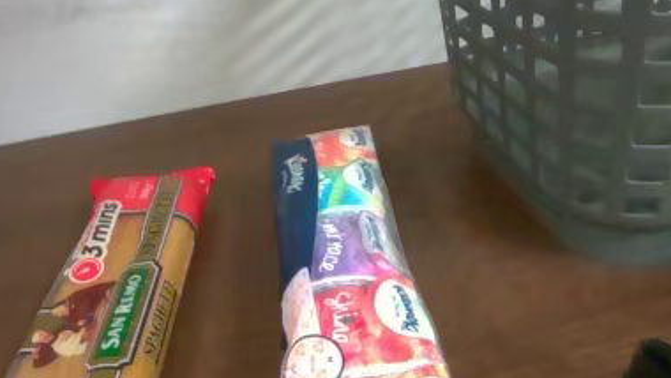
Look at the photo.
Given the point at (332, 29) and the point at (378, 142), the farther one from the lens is the point at (332, 29).
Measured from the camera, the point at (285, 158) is 0.379 metres away.
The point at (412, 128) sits 0.513 metres from the camera.
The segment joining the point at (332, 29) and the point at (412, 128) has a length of 0.152 metres.
